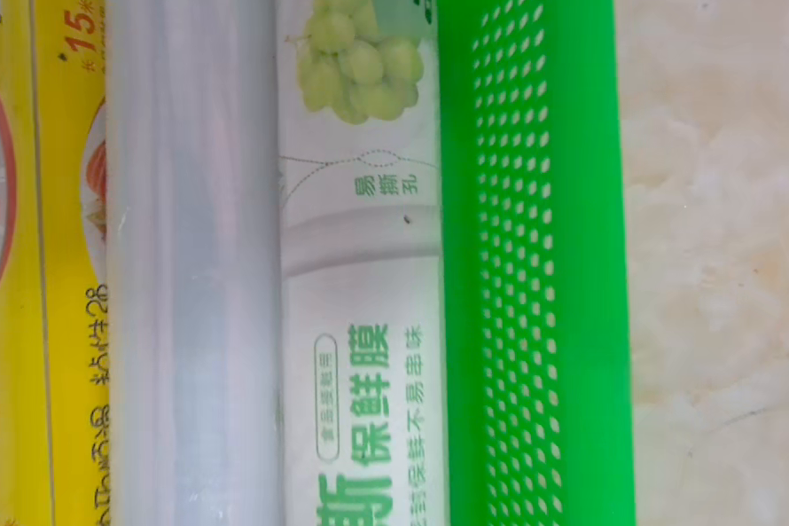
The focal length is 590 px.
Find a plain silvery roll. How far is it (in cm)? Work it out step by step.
Pixel: (192, 93)
Opposite edges: (110, 315), (278, 313)
Span in pixels = √((278 - 110)² + (315 - 313)²) = 168 px
True span ≈ 4.5 cm
Depth = focal length × true span / span in pixels = 590 × 4.5 / 168 = 15.8 cm
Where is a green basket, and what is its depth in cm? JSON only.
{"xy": [535, 241], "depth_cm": 18.6}
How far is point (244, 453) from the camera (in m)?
0.17
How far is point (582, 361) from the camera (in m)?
0.17
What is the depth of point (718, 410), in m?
0.27
